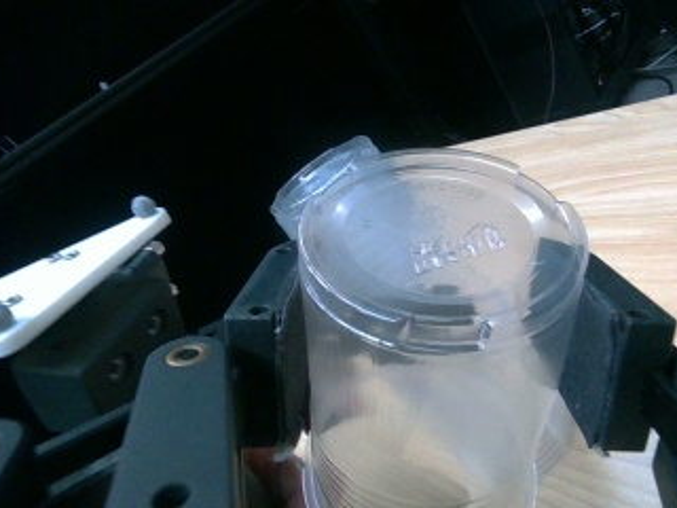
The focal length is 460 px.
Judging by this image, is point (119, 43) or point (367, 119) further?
point (367, 119)

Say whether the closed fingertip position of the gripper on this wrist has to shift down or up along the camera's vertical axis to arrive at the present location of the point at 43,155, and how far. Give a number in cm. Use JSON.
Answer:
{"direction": "up", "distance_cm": 20.2}

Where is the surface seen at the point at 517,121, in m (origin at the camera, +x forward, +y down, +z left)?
(1.594, -0.474, -0.643)

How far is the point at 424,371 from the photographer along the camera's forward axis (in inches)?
2.75

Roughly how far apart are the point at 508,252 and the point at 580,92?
1667 millimetres

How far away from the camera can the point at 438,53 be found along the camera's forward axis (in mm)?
1573

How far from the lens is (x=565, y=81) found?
56.13 inches

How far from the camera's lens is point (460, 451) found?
0.261ft

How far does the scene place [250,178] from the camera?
1193mm

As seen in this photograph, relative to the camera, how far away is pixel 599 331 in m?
0.075

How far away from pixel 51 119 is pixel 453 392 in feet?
3.979

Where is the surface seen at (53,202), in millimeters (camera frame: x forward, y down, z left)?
(982, -105, 572)

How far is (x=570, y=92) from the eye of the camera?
144.4cm

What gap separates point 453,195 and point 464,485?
0.179 feet

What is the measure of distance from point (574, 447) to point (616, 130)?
322 mm

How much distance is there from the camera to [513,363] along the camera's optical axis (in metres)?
0.071

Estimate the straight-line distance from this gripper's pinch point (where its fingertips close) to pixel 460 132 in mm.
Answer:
1699

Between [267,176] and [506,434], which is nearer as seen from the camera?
[506,434]

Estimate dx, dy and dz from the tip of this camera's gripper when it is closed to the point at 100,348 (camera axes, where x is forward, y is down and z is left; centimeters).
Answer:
(1.9, 1.9, 8.3)

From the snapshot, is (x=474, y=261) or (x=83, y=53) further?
(x=83, y=53)

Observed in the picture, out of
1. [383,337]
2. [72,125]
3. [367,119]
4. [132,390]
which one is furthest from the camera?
[367,119]

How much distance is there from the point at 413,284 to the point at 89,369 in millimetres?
96

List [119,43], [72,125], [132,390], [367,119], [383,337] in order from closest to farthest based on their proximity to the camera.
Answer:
[383,337], [132,390], [72,125], [119,43], [367,119]

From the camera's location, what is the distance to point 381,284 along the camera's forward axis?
0.232ft

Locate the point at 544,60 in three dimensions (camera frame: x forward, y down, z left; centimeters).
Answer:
(140.8, -61.9, -66.0)

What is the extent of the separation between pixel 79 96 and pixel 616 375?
4.045 ft

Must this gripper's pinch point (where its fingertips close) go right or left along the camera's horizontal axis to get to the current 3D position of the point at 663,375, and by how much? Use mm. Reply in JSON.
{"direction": "right", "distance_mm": 32}
